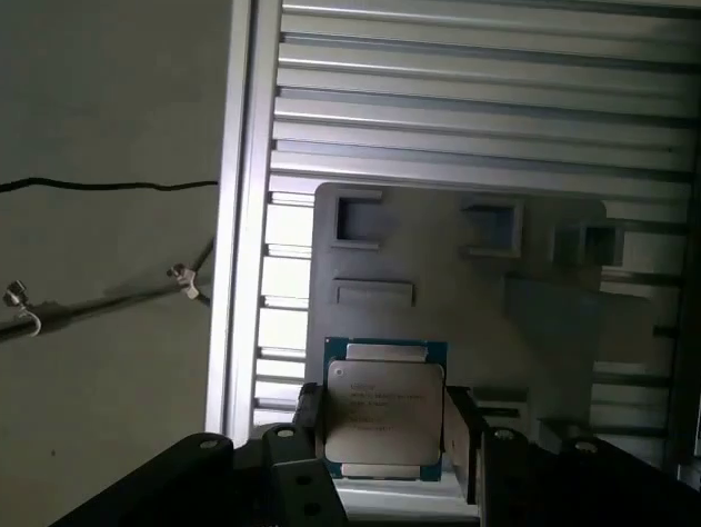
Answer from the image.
the moulded plastic tray near (438, 251) camera range: 0.327 m.
Euclidean the moulded plastic tray near (438, 251)–the ribbed aluminium table near (460, 106): 0.111 m.
the spot at (28, 463) to the spot at (146, 459) dist: 0.333 m.
spatial distance the spot at (382, 317) to the spot at (601, 73): 0.246 m.
range to the ribbed aluminium table near (460, 106): 0.330 m.
depth reading for the spot at (601, 73): 0.328 m.
the spot at (511, 51) distance from viewpoint: 0.328 m.
